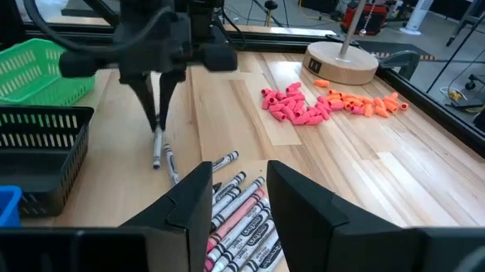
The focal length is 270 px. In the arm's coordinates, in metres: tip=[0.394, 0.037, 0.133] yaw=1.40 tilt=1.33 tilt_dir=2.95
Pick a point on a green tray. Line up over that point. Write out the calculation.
Green tray: at (15, 77)
Where the gripper would land: below the picture
Gap right in the picture ≈ -0.280 m
Gap up in the picture ≈ 0.260 m
Picture right, in the arm's axes = (cos(yaw), sin(yaw)) = (cos(1.40), sin(1.40)) = (0.170, 0.985)
Picture up, in the arm's axes = (-sin(yaw), cos(yaw)) = (-0.985, 0.170)
Move = gap right × picture right + gap up × picture up = -0.280 × (0.170, 0.985) + 0.260 × (-0.985, 0.170) = (-0.304, -0.232) m
New position = tip + move = (0.394, 0.037) + (-0.304, -0.232) = (0.090, -0.195) m
Distance to move = √((-0.304)² + (-0.232)²) = 0.382 m
Lined up already (within 0.02 m)? 0.382 ≥ 0.02, so no
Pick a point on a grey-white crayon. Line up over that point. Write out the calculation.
Grey-white crayon: at (231, 157)
Where the gripper would land: below the picture
Gap right in the picture ≈ 0.018 m
Gap up in the picture ≈ 0.159 m
Picture right, in the arm's axes = (cos(yaw), sin(yaw)) = (cos(1.40), sin(1.40)) = (0.170, 0.985)
Picture up, in the arm's axes = (-sin(yaw), cos(yaw)) = (-0.985, 0.170)
Move = gap right × picture right + gap up × picture up = 0.018 × (0.170, 0.985) + 0.159 × (-0.985, 0.170) = (-0.154, 0.045) m
New position = tip + move = (0.394, 0.037) + (-0.154, 0.045) = (0.240, 0.082) m
Distance to move = √((-0.154)² + 0.045²) = 0.160 m
Lined up already (within 0.02 m)? 0.160 ≥ 0.02, so no
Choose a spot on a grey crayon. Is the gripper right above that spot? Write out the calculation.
Grey crayon: at (170, 159)
Where the gripper would land: below the picture
Gap right in the picture ≈ -0.051 m
Gap up in the picture ≈ 0.150 m
Picture right, in the arm's axes = (cos(yaw), sin(yaw)) = (cos(1.40), sin(1.40)) = (0.170, 0.985)
Picture up, in the arm's axes = (-sin(yaw), cos(yaw)) = (-0.985, 0.170)
Move = gap right × picture right + gap up × picture up = -0.051 × (0.170, 0.985) + 0.150 × (-0.985, 0.170) = (-0.156, -0.025) m
New position = tip + move = (0.394, 0.037) + (-0.156, -0.025) = (0.238, 0.012) m
Distance to move = √((-0.156)² + (-0.025)²) = 0.158 m
Lined up (within 0.02 m)? 0.158 ≥ 0.02, so no
